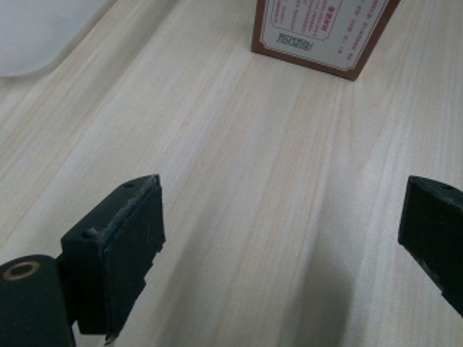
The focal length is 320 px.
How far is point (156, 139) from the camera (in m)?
0.142
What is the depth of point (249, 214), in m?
0.131
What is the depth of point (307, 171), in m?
0.143
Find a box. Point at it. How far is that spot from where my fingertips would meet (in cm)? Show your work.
Where the fingertips would meet: pixel (281, 194), depth ≈ 11.4 cm
Box: pixel (319, 33), depth ≈ 15.2 cm
Forward = object depth − fingertip depth = 15.2 − 11.4 = 3.8 cm
Right of the fingertips ≈ 2.2 cm
Down from the fingertips ≈ -7.5 cm
Total distance = √(forward² + right² + down²) = √(3.8² + 2.2² + (-7.5)²) = 8.7 cm
